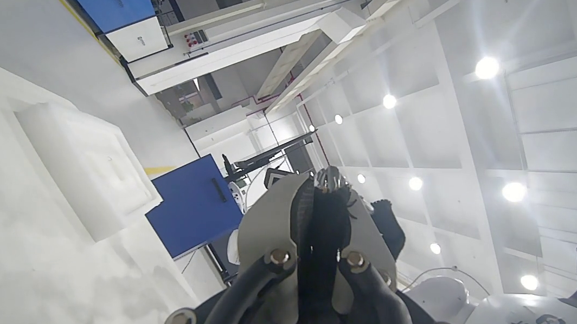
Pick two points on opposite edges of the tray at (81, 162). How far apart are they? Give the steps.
Real span: about 18.5 cm
Opposite edges: (55, 103), (126, 218)
Span in pixels = sqrt((126 - 55)^2 + (218 - 103)^2) = 135 px
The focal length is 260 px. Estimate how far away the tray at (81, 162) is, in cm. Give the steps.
Distance from the camera = focal length * real span / span in pixels = 260 * 18.5 / 135 = 35.6 cm
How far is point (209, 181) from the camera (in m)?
1.352
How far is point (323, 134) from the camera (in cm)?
777.3
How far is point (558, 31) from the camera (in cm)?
268.0
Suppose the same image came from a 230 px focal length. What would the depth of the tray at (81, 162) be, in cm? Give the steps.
Distance from the camera = focal length * real span / span in pixels = 230 * 18.5 / 135 = 31.5 cm
